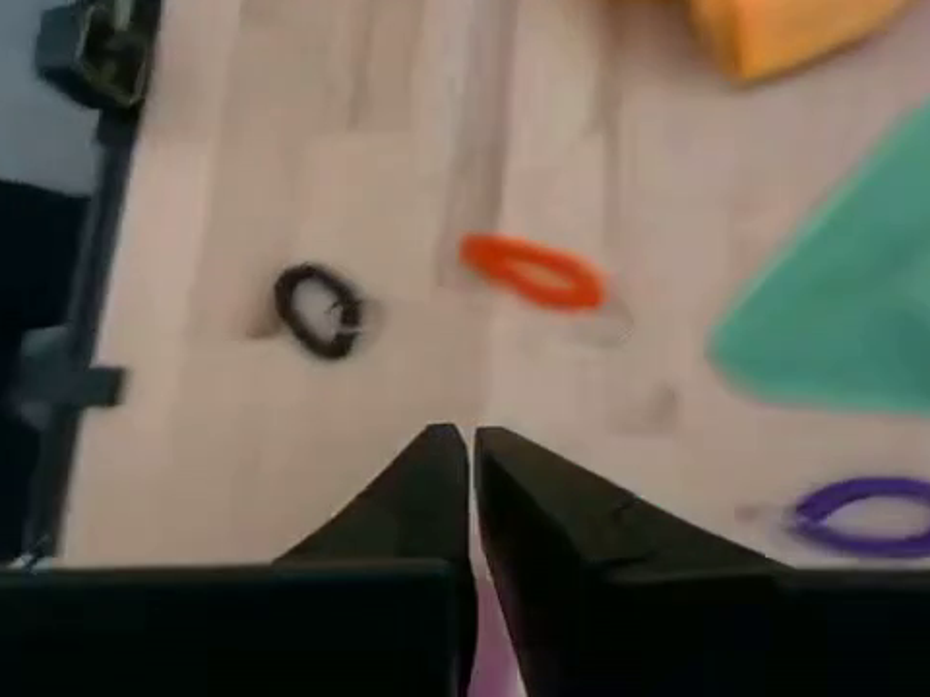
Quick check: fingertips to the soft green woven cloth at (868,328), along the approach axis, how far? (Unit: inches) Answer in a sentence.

It's 5.8 in.

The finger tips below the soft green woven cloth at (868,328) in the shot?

Yes.

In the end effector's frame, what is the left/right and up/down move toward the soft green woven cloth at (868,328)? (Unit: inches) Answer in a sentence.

It's 7.0 in to the right and 1.1 in down in the gripper's frame.

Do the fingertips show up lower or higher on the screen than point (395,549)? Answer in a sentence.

The fingertips are higher in the frame.

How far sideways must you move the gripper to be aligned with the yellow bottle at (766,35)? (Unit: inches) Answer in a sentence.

It comes to 5.8 in to the right.

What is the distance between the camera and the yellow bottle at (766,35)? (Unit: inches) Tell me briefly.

Close to 10.8 in.

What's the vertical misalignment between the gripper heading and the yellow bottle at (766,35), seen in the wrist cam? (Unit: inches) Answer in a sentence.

The yellow bottle at (766,35) is 3.3 in up.

